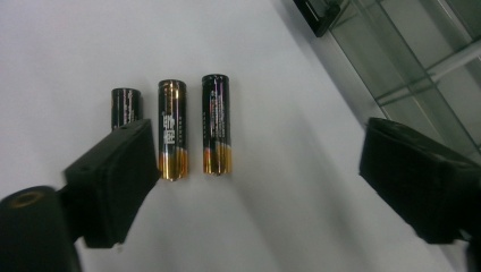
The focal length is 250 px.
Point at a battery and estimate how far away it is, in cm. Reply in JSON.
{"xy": [216, 121], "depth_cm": 12.1}
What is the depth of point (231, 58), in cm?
13.5
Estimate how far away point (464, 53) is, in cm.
13.2
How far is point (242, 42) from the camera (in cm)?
13.5
